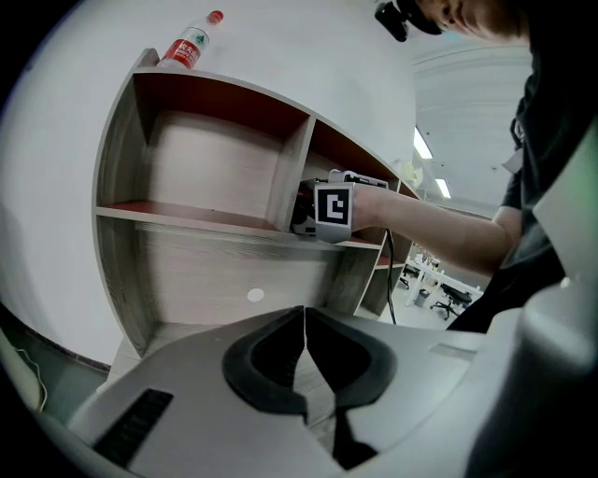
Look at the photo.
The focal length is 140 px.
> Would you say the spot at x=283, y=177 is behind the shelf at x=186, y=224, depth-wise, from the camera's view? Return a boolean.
True
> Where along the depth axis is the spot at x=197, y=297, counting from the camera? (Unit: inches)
12.5 inches
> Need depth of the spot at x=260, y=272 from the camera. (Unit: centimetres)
38.2 centimetres
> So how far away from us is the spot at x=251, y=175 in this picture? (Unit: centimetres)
30.3 centimetres
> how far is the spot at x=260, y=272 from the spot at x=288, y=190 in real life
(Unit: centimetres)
24.9 centimetres
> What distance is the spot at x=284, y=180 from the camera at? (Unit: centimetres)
25.4 centimetres
